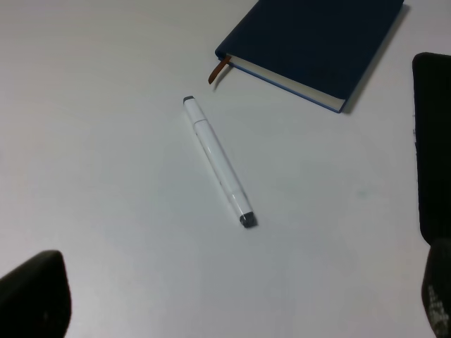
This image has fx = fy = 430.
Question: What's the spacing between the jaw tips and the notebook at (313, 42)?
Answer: Estimated at 41.2 cm.

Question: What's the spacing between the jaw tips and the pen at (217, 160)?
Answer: Estimated at 29.4 cm.

